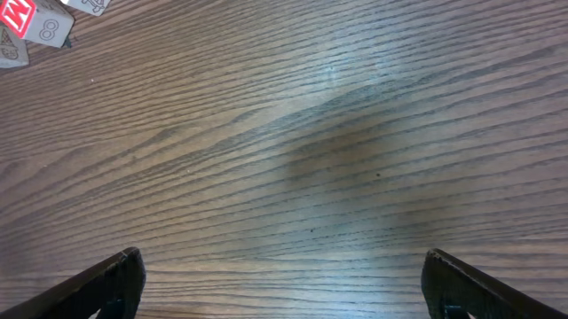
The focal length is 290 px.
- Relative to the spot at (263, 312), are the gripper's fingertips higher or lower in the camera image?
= higher
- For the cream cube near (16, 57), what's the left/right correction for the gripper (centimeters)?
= 24.0 left
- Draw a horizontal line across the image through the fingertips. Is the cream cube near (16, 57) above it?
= yes
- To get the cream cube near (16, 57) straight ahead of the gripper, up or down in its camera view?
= up
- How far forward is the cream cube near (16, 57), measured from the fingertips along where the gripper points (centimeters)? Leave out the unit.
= 19.8
